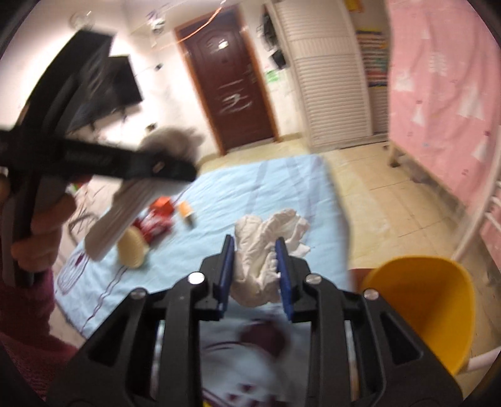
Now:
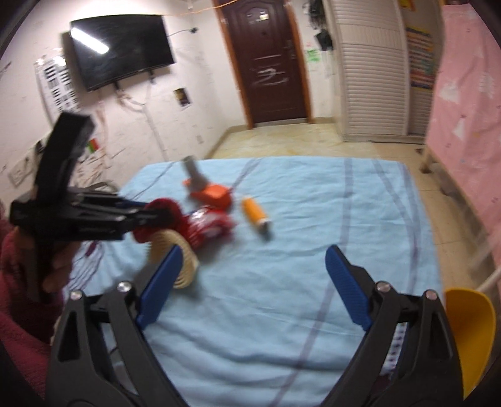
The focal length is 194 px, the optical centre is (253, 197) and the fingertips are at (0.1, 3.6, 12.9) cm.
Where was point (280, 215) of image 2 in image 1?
[204, 211]
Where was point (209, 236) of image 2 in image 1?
[155, 234]
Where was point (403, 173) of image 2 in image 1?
[314, 162]
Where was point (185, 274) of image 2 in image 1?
[138, 258]
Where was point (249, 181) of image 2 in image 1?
[189, 193]
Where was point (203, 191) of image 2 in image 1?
[154, 203]
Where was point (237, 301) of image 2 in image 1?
[168, 267]
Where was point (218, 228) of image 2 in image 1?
[161, 227]
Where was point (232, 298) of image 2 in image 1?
[165, 266]
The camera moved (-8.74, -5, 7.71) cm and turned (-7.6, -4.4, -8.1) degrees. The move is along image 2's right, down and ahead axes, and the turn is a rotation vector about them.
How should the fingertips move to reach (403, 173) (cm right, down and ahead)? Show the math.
Match in image 1: (314, 162)
Lens distortion: too large to triangulate
Estimated depth ≈ 22.9 cm
Right of the camera ≈ 23.0 cm
Down from the camera ≈ -3.7 cm
Offset = (right, down, depth) - fingertips = (23.0, -3.7, 22.9) - (0.1, 3.6, 12.9) = (22.9, -7.3, 10.0) cm
Between the fingers? no
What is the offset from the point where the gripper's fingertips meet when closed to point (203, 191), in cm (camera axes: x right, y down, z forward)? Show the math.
Match in image 1: (154, 203)
Lens distortion: too large to triangulate
Estimated depth ≈ 26.3 cm
Right of the camera ≈ -7.0 cm
Down from the camera ≈ -0.8 cm
Offset = (right, down, depth) - fingertips = (-7.0, -0.8, 26.3) - (0.1, 3.6, 12.9) = (-7.1, -4.4, 13.4) cm
Between the fingers? no
